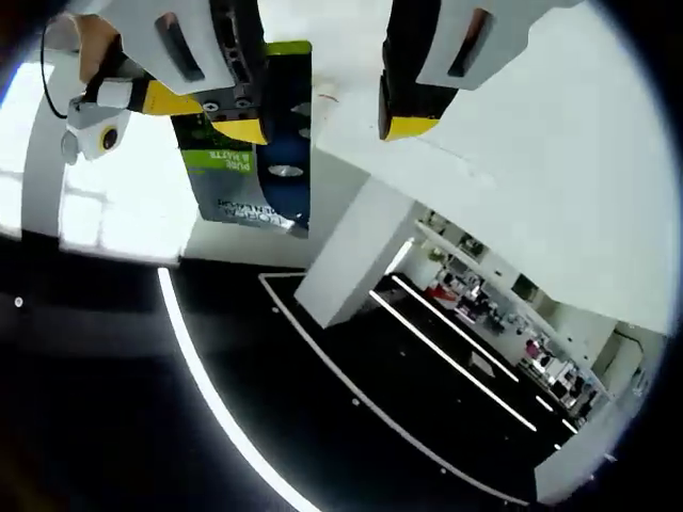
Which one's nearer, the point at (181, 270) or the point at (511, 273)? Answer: The point at (511, 273).
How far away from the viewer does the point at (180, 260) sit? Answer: 2.44 m.
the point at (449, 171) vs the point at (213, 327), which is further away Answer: The point at (213, 327).
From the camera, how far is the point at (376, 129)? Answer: 0.38 m.
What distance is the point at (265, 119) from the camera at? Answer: 0.09 m.
